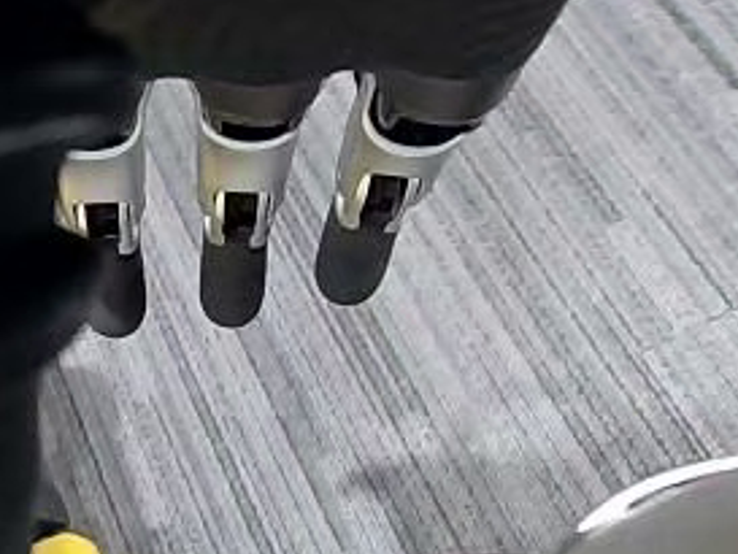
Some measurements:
A string stretched from the spot at (423, 4) to the spot at (636, 258) would measure 60 cm.
Of the spot at (555, 252) and the spot at (423, 4), the one in front from the camera's view is the spot at (423, 4).
Along the camera's viewing axis, the spot at (279, 136) is 14 cm out.
In this image, the depth of the spot at (636, 258) is roughly 65 cm.
The 3D distance between the spot at (652, 447) and the spot at (658, 293) comes to 11 cm.
Looking through the camera, the spot at (477, 171) is about 68 cm away.
Along the camera's viewing axis, the spot at (652, 447) is 59 cm out.
The spot at (658, 293) is at a depth of 64 cm.
